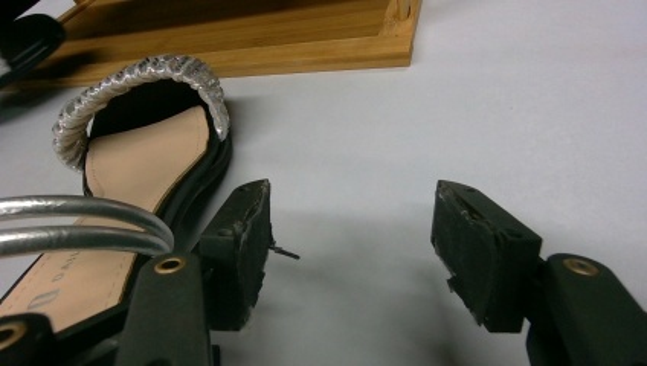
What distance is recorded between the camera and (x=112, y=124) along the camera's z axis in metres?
0.203

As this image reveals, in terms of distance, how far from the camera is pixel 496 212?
7.5 centimetres

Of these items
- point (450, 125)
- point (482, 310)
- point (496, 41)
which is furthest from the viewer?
point (496, 41)

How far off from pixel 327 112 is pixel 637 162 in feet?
0.436

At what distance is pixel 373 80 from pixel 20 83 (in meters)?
0.345

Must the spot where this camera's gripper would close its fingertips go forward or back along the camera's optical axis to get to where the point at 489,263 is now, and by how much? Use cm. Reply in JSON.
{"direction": "back", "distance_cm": 4.4}

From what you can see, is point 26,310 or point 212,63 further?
point 212,63

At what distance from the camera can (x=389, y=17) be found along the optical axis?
211mm

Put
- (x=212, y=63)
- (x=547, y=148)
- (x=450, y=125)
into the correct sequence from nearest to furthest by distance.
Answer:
(x=547, y=148)
(x=450, y=125)
(x=212, y=63)

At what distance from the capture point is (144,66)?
16.0 centimetres

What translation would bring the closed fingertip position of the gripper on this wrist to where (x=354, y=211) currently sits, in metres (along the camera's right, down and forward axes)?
(0.005, 0.005, 0.027)

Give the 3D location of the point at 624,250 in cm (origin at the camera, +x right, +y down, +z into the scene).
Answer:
(9.6, 2.2, 10.5)

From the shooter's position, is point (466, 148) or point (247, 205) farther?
point (466, 148)

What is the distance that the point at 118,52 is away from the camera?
0.311 meters

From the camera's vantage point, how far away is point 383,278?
11.9cm

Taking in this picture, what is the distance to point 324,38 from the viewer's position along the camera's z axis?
22.8 cm

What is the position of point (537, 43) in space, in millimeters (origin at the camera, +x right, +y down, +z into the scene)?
(114, -74, 175)

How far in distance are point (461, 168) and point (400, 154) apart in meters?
0.027

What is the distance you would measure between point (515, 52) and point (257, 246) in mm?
173

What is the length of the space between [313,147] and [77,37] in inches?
14.46

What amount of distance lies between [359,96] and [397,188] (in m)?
0.067

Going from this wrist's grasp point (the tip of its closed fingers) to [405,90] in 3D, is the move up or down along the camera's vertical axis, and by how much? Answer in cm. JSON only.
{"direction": "up", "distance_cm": 5.6}

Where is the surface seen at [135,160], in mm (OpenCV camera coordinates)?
(-99, -11, 173)

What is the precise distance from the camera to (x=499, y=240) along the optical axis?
0.066 metres

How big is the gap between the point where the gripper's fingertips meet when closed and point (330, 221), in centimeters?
2.9

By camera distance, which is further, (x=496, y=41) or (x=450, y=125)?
(x=496, y=41)

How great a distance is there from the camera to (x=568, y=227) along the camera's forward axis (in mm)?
113
